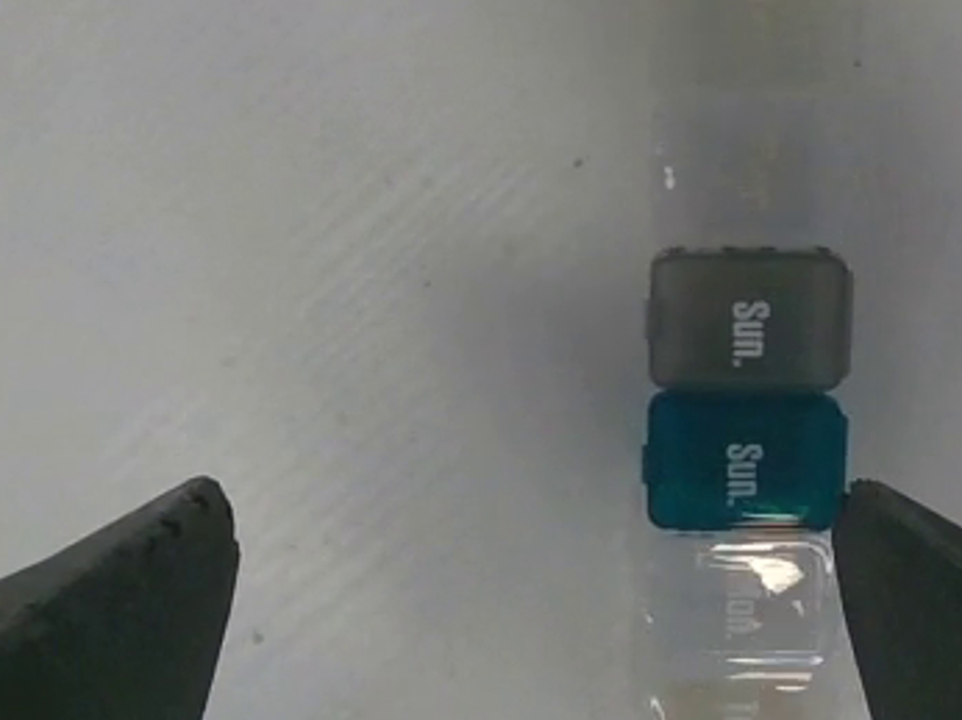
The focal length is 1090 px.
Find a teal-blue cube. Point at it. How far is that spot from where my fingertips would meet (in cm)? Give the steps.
Where the fingertips would meet: pixel (536, 503), depth ≈ 14.9 cm
Teal-blue cube: pixel (729, 462), depth ≈ 21.6 cm
Ahead = object depth − fingertip depth = 21.6 − 14.9 = 6.7 cm
Right of the fingertips ≈ 3.8 cm
Down from the fingertips ≈ 0.0 cm
Distance = √(ahead² + right² + down²) = √(6.7² + 3.8² + 0.0²) = 7.7 cm
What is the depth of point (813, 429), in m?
0.21
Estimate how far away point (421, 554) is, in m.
0.25
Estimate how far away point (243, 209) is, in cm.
24.0
